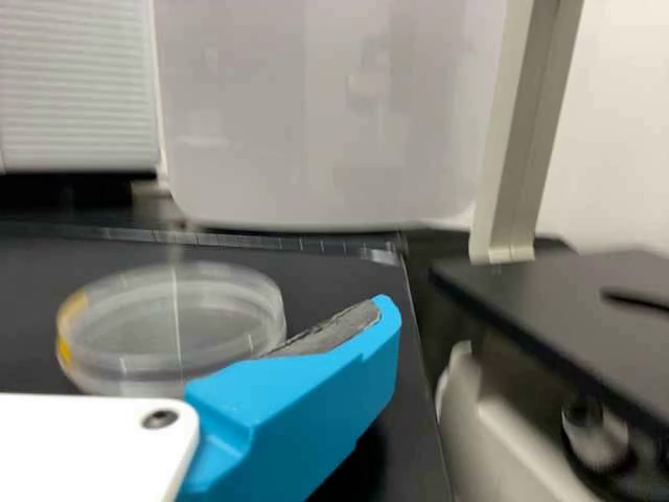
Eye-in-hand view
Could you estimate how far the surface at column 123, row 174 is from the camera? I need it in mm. 404 mm
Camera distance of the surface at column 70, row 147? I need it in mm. 360 mm
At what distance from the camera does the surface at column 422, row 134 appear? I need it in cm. 34 cm
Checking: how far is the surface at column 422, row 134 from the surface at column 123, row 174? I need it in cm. 26 cm
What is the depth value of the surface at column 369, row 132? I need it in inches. 13 in
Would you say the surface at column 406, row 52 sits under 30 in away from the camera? yes
